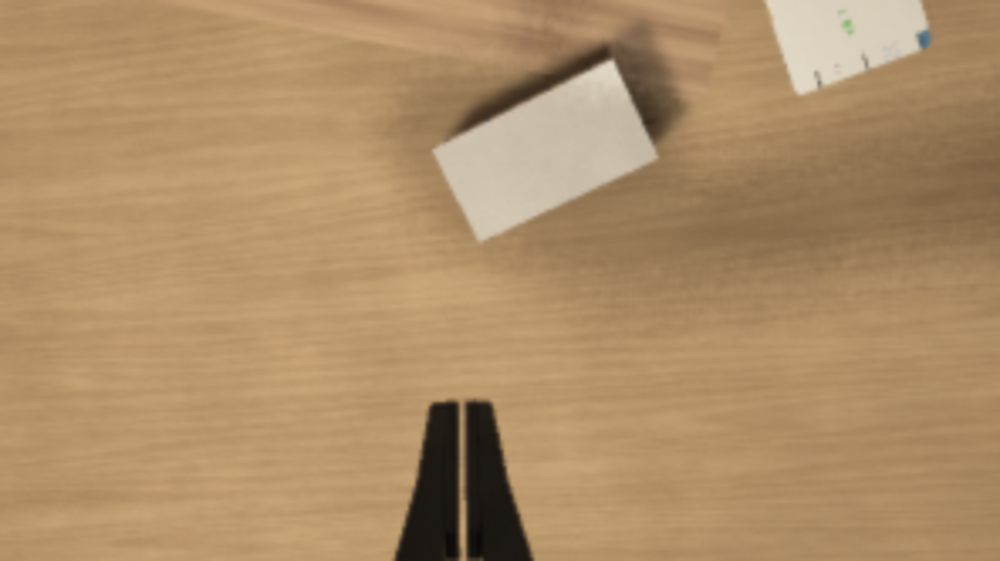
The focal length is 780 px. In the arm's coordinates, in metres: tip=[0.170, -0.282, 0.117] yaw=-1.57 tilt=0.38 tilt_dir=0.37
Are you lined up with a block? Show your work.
Block: pixel (545, 150)
Spot straight below the gripper: (528, 192)
Gap right in the picture ≈ 0.007 m
Gap up in the picture ≈ 0.017 m
Picture right, in the arm's axes = (cos(yaw), sin(yaw)) = (cos(-1.57), sin(-1.57)) = (0.001, -1.000)
Picture up, in the arm's axes = (-sin(yaw), cos(yaw)) = (1.000, 0.001)
Move = gap right × picture right + gap up × picture up = 0.007 × (0.001, -1.000) + 0.017 × (1.000, 0.001) = (0.017, -0.007) m
Target = tip + move = (0.170, -0.282) + (0.017, -0.007) = (0.187, -0.289) m
Distance to move = √(0.017² + (-0.007)²) = 0.018 m
Lined up (within 0.02 m)? 0.018 < 0.02, so yes
